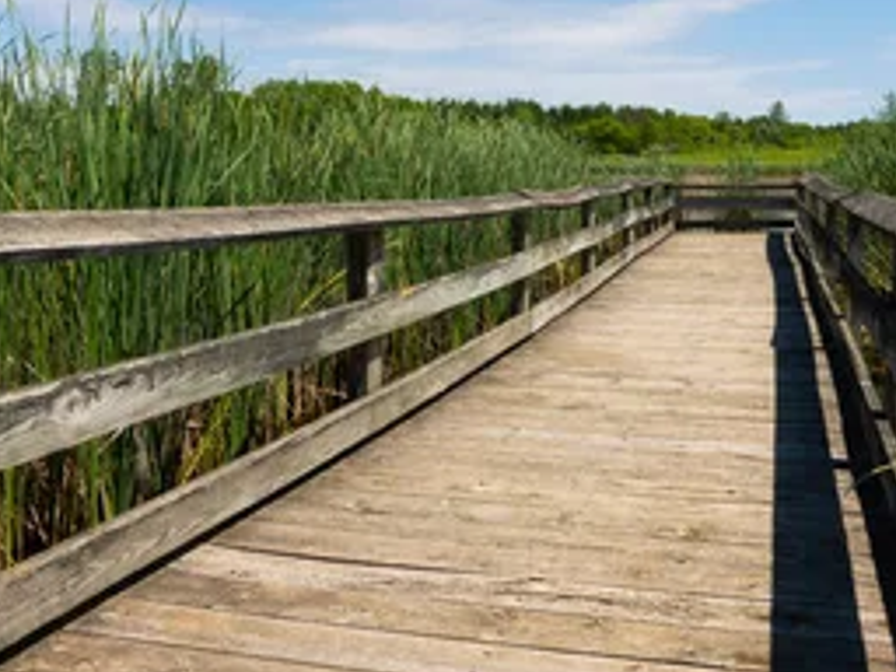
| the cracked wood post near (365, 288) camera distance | 15.0 feet |
